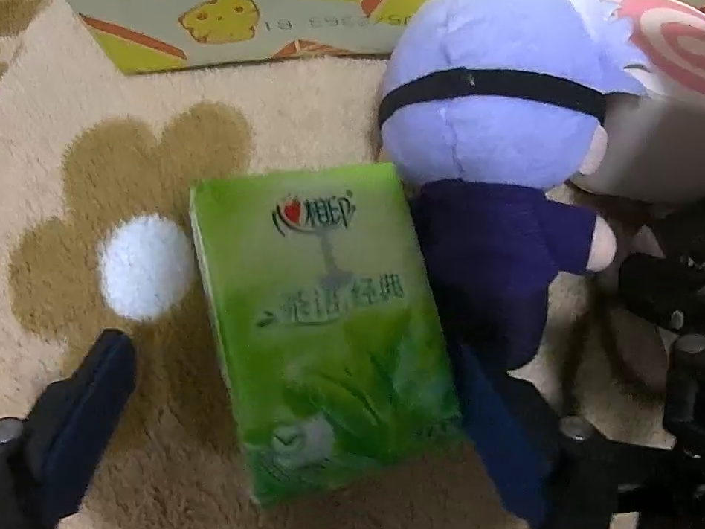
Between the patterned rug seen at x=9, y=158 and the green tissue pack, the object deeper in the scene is the patterned rug.
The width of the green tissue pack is 1.9 inches.
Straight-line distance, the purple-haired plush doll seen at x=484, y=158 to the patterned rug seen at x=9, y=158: 7.0 inches.
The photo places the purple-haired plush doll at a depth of 3.8 inches.
